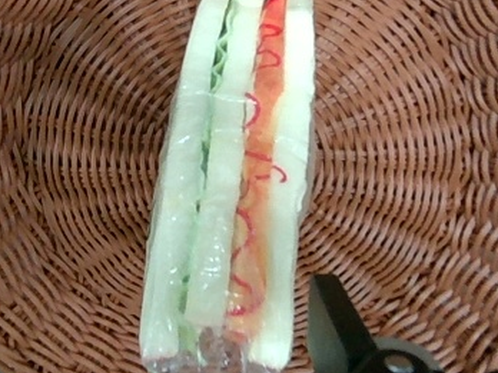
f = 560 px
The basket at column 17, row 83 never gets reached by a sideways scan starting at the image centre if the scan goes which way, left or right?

right

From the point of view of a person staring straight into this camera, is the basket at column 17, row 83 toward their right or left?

right

